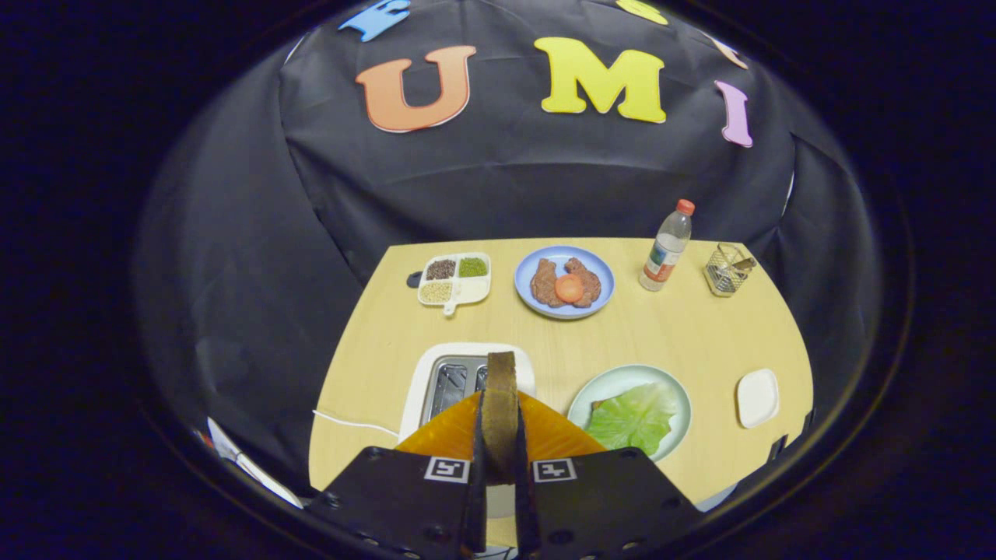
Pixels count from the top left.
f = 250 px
> A hand sweeping in sideways from the right side of the frame would come level with which one first, the toaster or the leafy greens?
the leafy greens
> Consider two claims. First: the toaster is farther from the lens than the bottle at pixel x=666, y=246. Second: the bottle at pixel x=666, y=246 is farther from the lens than the toaster. Which one is wrong, the first claim or the second claim?
the first claim
> If a tracker's offset is estimated x minus true x (rightward positive), and it put the estimate on the leafy greens when the truth was the toaster, is the offset positive or negative?
positive
> Between the bottle at pixel x=666, y=246 and the image centre, which has the smaller pixel x-coordinate, the centre or the object?
the centre
